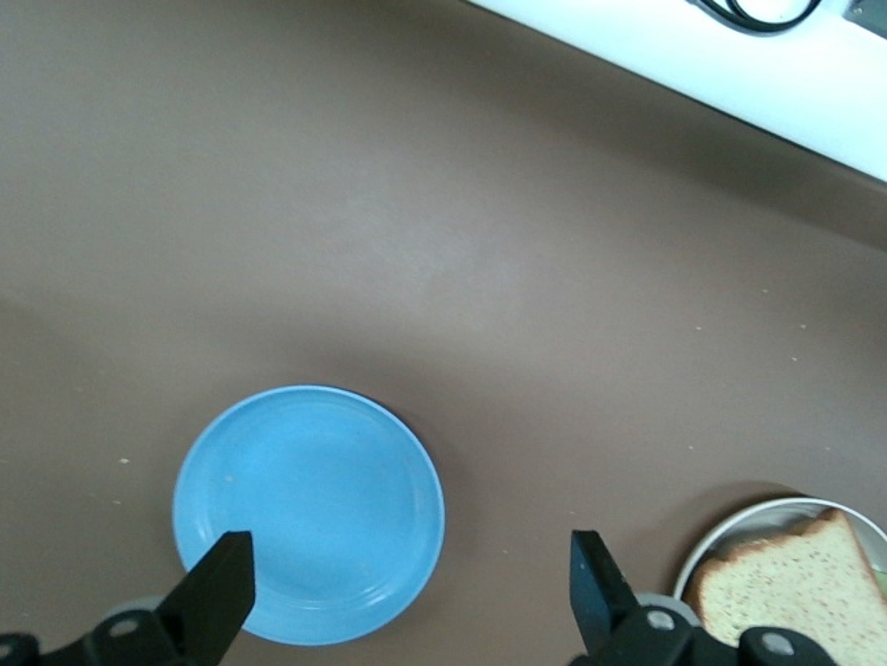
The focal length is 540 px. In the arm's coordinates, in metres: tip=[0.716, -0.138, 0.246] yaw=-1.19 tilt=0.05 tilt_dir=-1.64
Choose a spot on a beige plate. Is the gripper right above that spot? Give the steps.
Beige plate: at (721, 534)
Going straight down, the gripper lands at: (419, 382)
Offset right in the picture ~ 0.240 m
Offset up in the picture ~ -0.129 m
Picture right, in the arm's axes = (cos(yaw), sin(yaw)) = (cos(-1.19), sin(-1.19)) = (0.372, -0.928)
Picture up, in the arm's axes = (-sin(yaw), cos(yaw)) = (0.928, 0.372)
Move = offset right * picture right + offset up * picture up = 0.240 * (0.372, -0.928) + (-0.129) * (0.928, 0.372) = (-0.030, -0.271) m
New position = tip + move = (0.716, -0.138) + (-0.030, -0.271) = (0.686, -0.409) m
Distance to move = sqrt((-0.030)**2 + (-0.271)**2) = 0.273 m
Lined up (within 0.02 m)? 0.273 >= 0.02, so no
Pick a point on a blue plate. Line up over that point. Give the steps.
Blue plate: at (308, 515)
Going straight down, the gripper lands at: (419, 382)
Offset right in the picture ~ -0.089 m
Offset up in the picture ~ -0.100 m
Picture right, in the arm's axes = (cos(yaw), sin(yaw)) = (cos(-1.19), sin(-1.19)) = (0.372, -0.928)
Picture up, in the arm's axes = (-sin(yaw), cos(yaw)) = (0.928, 0.372)
Move = offset right * picture right + offset up * picture up = -0.089 * (0.372, -0.928) + (-0.100) * (0.928, 0.372) = (-0.126, 0.045) m
New position = tip + move = (0.716, -0.138) + (-0.126, 0.045) = (0.590, -0.093) m
Distance to move = sqrt((-0.126)**2 + 0.045**2) = 0.134 m
Lined up before moving (within 0.02 m)? 0.134 >= 0.02, so no
